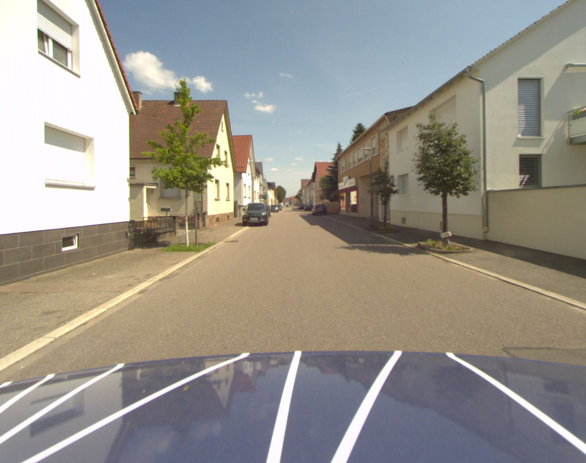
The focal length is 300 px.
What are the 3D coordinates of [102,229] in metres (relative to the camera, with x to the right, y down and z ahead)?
(-5.45, -0.09, 8.59)

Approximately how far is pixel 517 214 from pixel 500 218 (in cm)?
86

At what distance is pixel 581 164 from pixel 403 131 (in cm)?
878

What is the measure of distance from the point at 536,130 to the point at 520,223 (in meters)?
4.32

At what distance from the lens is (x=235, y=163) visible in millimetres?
26987

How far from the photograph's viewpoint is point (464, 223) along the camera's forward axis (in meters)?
11.7

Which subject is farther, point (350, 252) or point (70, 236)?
point (350, 252)

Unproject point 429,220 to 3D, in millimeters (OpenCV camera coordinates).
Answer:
(6766, -586, 14524)

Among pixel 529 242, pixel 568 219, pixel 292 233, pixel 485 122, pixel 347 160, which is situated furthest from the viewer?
pixel 347 160

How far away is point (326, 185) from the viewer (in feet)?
166

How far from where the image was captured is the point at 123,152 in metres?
9.41

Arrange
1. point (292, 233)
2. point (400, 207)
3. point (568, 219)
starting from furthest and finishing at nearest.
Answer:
point (400, 207), point (292, 233), point (568, 219)

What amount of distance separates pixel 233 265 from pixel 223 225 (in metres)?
14.1

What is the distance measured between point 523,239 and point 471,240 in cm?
248

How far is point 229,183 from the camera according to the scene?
25218 mm

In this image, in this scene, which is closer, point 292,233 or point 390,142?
point 292,233

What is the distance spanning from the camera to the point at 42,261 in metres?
6.58

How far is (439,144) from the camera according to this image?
9142 millimetres

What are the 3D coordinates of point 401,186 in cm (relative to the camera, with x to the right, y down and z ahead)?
(685, -291, 1838)

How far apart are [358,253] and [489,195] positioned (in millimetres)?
5272

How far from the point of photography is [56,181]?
714 centimetres

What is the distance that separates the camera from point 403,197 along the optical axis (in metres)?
17.4

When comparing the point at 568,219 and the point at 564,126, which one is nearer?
the point at 568,219
